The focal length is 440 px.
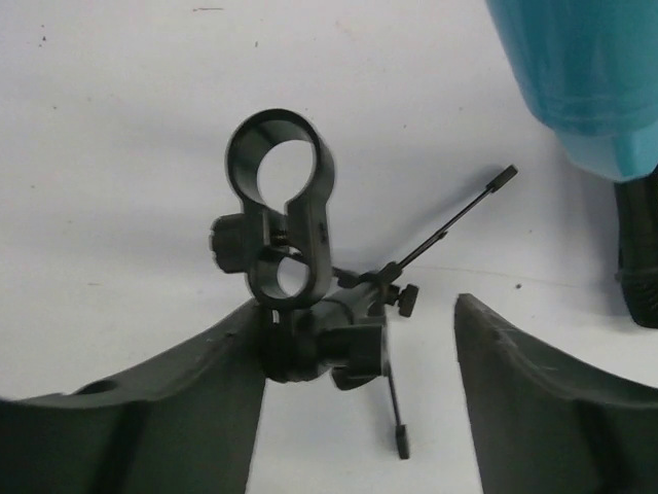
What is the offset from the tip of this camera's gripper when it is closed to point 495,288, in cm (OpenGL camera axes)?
(10.4, -1.0, -15.2)

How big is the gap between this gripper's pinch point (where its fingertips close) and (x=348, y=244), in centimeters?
18.0

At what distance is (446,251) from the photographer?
0.310m

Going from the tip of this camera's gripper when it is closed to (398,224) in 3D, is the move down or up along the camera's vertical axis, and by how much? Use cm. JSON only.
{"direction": "up", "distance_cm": 3.5}

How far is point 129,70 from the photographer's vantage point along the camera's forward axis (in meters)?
0.373

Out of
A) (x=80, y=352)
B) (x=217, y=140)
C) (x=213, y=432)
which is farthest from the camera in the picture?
(x=80, y=352)

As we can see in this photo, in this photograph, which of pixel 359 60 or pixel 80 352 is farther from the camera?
pixel 80 352

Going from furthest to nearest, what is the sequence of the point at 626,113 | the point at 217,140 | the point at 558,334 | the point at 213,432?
the point at 217,140
the point at 558,334
the point at 213,432
the point at 626,113

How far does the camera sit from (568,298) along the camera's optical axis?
0.289 meters

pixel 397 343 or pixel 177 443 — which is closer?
pixel 177 443

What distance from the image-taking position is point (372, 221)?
0.323m

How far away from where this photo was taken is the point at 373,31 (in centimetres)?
32.3

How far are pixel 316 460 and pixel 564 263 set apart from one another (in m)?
0.231

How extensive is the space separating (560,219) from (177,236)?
0.944 ft

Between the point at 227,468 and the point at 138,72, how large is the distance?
0.357 m

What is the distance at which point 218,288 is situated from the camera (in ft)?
1.160

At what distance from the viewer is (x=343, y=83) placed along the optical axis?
1.077 ft

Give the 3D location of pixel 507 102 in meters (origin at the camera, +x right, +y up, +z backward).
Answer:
(0.125, 0.101, -0.299)

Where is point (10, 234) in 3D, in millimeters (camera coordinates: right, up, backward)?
(-271, 11, -402)

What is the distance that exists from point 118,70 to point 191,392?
0.371 m

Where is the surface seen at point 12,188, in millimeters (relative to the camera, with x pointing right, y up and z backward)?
(-269, 50, -402)

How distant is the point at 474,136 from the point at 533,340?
0.236 m

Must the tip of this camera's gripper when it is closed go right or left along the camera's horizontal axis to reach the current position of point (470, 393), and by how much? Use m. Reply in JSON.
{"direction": "right", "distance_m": 0.026}

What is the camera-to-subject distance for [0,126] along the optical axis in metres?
0.405

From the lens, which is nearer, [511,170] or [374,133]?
[511,170]

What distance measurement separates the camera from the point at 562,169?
0.289 metres

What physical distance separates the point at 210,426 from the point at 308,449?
274 millimetres
